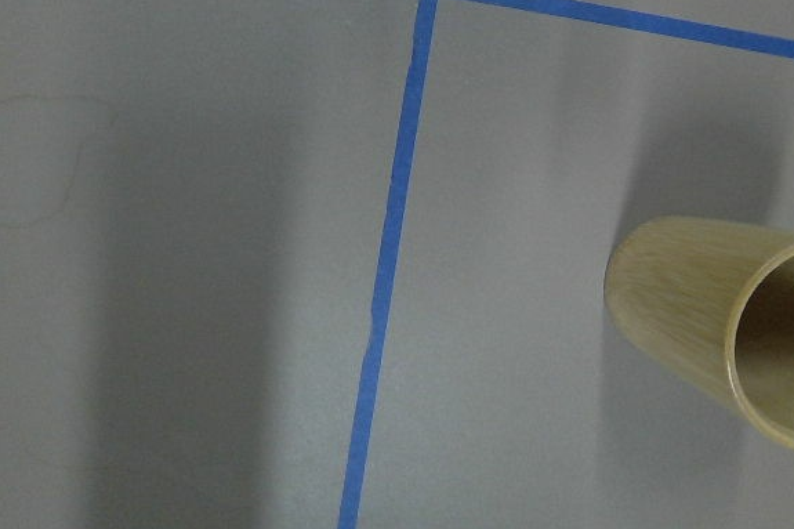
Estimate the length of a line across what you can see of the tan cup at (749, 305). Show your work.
Real size ≈ 7.7 cm
Opposite edges: (736, 410), (759, 226)
Size in pixels = √((759 - 736)² + (410 - 226)²) = 185 px
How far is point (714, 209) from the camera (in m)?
0.364
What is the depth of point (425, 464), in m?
0.357
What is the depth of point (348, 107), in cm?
34.5
